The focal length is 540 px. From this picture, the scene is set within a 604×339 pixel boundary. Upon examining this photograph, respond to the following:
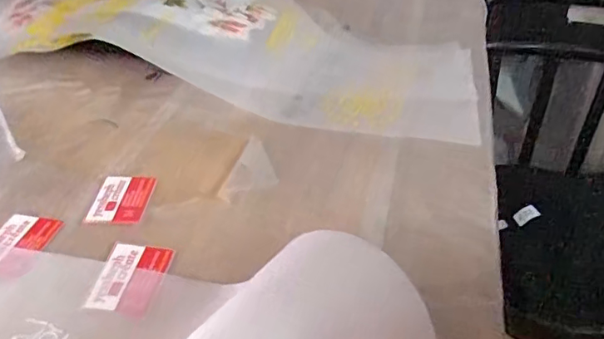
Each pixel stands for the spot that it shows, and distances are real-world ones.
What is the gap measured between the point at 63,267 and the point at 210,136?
0.526 ft

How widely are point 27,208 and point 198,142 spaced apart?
0.436 ft

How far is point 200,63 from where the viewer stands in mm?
507

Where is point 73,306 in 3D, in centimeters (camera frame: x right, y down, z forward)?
(-13.0, 7.8, 30.8)

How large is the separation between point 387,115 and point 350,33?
0.652 ft

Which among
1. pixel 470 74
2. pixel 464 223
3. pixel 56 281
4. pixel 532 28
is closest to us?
pixel 56 281

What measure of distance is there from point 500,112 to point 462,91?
1.828ft

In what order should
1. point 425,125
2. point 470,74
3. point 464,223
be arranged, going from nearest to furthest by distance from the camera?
point 464,223 < point 425,125 < point 470,74

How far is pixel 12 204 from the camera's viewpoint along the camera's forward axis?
376 mm

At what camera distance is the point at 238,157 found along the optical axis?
429 mm

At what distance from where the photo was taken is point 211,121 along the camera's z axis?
0.463 metres

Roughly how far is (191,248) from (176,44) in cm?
23.4

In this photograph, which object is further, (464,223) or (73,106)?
(73,106)

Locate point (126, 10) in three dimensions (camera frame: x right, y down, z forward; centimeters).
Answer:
(-17.7, -16.1, 54.3)

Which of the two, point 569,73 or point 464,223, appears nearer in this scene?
point 464,223

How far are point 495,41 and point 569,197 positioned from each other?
32.1 centimetres

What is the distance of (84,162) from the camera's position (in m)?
0.420

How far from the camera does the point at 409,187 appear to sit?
0.400 metres

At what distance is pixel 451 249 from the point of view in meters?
0.349

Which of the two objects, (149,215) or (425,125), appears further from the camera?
(425,125)

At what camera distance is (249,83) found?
504 millimetres

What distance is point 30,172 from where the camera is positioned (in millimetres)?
403

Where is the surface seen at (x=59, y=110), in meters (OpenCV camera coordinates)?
(-0.217, -0.053, 0.483)
